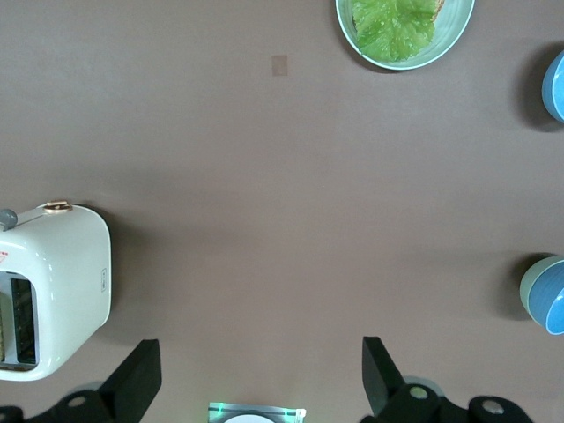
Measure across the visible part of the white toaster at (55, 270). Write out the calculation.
Real size ≈ 25.0 cm
Opposite edges: (55, 202), (55, 370)
Size in pixels = 370 - 202 = 168 px
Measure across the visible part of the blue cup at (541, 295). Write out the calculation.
Real size ≈ 10.9 cm
Opposite edges: (541, 260), (541, 325)
Size in pixels = 325 - 260 = 65 px
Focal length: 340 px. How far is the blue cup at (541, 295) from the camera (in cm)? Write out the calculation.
Depth = focal length × real size / size in pixels = 340 × 10.9 / 65 = 57.0 cm
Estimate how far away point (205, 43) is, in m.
0.514
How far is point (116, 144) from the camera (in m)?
0.553
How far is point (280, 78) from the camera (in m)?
0.527
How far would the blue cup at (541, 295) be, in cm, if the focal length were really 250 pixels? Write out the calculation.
Depth = focal length × real size / size in pixels = 250 × 10.9 / 65 = 41.9 cm
